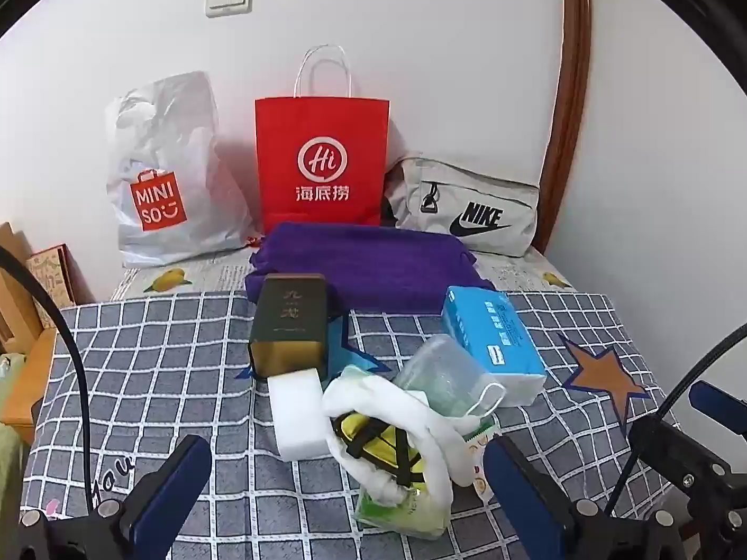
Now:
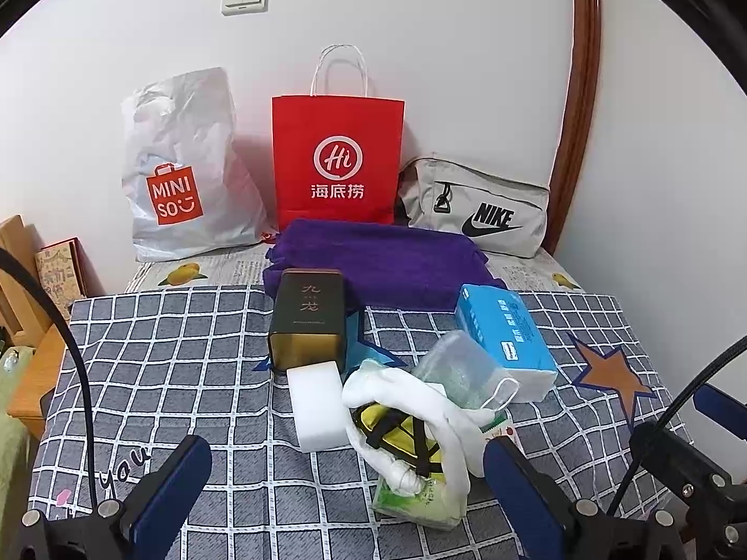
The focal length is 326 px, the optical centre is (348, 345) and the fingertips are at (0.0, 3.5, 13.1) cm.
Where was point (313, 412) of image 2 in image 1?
[293, 422]
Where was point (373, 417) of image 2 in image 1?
[353, 426]
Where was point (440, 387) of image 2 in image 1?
[422, 395]
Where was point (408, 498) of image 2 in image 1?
[390, 509]
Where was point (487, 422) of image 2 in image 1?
[471, 430]
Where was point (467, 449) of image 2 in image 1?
[450, 458]
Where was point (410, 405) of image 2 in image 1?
[390, 414]
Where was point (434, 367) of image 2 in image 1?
[418, 373]
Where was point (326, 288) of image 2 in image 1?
[308, 294]
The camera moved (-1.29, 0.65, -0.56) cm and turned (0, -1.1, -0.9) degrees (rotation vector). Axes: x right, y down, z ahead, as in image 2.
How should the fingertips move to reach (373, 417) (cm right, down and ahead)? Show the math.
Same point in image 1: (353, 426)
Lens distortion: small
Corrected for the turn = (353, 426) rotated by (0, 1.1, 0.9) degrees = (358, 426)
Parallax in x = 358 − 373 = -15 px
Pixels from centre = 358 − 348 = 10 px
Depth = (focal length × move right − pixels from centre × move ahead) / parallax = (326 × (-1.29) − 10 × (-0.56)) / (-15) = (-420.54 − (-5.6)) / (-15) = -414.94 / (-15) = 27.7 cm
Right of the camera = (x − centre x) × depth / focal length = (373 − 348) × 27.7 / 326 = 2.1 cm
Down from the camera = (y − centre y) × depth / focal length = (417 − 345) × 27.7 / 326 = 6.1 cm
From the fingertips = (right, down, depth) − fingertips = (2.1, 6.1, 27.7) − (0.0, 3.5, 13.1) = (2.1, 2.6, 14.6) cm
Between the fingers? no
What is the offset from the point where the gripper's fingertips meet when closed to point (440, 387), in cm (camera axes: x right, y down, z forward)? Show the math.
Same point in image 1: (422, 395)
Lens distortion: too large to triangulate
Depth by eye ≈ 26.7 cm
Right of the camera ≈ 7.9 cm
Down from the camera ≈ 3.6 cm
From the fingertips = (right, down, depth) − fingertips = (7.9, 3.6, 26.7) − (0.0, 3.5, 13.1) = (7.9, 0.1, 13.6) cm
Between the fingers? no
